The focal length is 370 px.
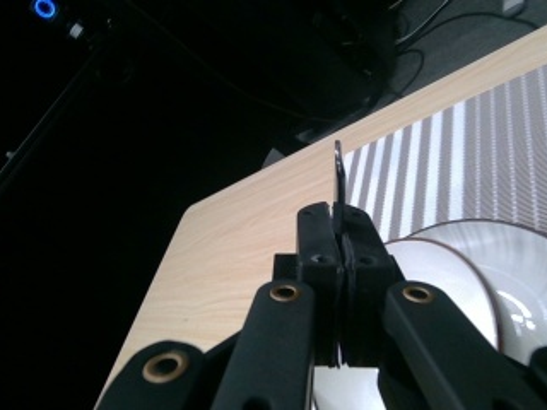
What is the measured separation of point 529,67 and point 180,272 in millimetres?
581

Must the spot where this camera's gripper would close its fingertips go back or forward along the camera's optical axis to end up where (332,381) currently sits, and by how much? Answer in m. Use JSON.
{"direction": "forward", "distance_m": 0.103}

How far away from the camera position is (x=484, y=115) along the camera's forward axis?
31.3cm

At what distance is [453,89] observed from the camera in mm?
361

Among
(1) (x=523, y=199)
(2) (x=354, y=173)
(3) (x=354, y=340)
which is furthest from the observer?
(2) (x=354, y=173)

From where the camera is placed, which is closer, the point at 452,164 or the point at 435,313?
the point at 435,313

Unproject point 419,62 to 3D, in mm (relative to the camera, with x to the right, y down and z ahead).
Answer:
(655, -639, 1624)

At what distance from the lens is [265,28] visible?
142.2 centimetres

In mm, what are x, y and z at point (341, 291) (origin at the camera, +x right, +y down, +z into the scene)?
(15, 19, 80)

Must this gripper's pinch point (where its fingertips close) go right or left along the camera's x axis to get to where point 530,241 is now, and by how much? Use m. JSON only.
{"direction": "right", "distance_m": 0.132}

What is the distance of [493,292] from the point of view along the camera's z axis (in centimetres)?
16.3

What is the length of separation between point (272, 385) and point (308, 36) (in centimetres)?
157.8

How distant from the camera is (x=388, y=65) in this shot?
5.475ft

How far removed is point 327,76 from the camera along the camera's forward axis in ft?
5.097

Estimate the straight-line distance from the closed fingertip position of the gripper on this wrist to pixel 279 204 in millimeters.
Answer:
407

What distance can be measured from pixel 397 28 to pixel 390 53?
32.1 centimetres

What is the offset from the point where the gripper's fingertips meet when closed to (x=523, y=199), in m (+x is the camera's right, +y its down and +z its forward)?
(0.159, -0.011, 0.136)

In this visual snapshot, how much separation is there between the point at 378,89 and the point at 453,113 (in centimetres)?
142.9

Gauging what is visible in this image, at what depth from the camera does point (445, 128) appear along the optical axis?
1.122 feet

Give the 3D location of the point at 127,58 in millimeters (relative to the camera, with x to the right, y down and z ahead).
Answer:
(-557, -560, 1446)

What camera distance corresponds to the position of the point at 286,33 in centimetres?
144.3

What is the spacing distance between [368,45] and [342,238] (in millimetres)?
1726

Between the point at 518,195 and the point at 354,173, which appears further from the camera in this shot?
the point at 354,173

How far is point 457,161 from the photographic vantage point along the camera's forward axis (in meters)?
0.311

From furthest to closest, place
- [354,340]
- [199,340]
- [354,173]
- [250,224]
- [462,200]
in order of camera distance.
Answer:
[250,224], [199,340], [354,173], [462,200], [354,340]

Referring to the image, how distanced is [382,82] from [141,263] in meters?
1.276

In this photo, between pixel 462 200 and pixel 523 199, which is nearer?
pixel 523 199
